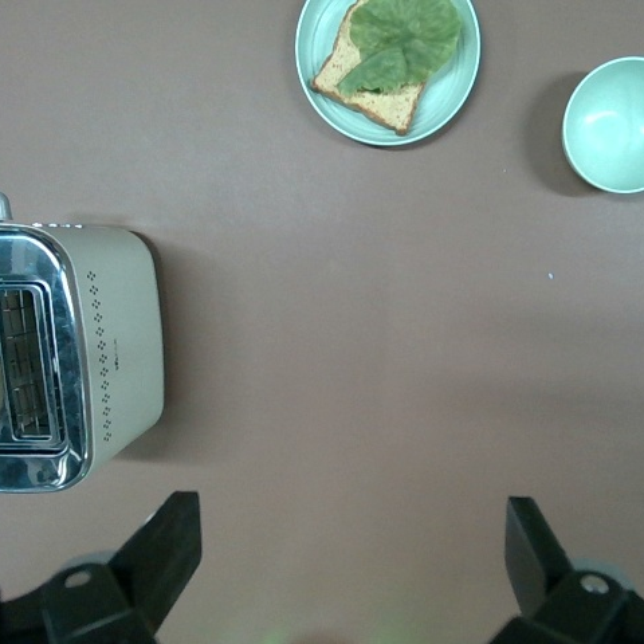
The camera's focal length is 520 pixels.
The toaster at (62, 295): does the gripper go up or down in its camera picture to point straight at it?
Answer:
As shown by the wrist cam, the gripper reaches the toaster at (62, 295) in aim by moving up.
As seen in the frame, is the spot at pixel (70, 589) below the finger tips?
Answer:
Yes.
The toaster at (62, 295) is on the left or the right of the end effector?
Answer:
Relative to the gripper, the toaster at (62, 295) is on the left.
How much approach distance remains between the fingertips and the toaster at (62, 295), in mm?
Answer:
Along where the gripper points, the separation between its tips and the toaster at (62, 295) is 294 mm.
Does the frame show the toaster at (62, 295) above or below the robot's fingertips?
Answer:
The toaster at (62, 295) appears above the robot's fingertips in the frame.
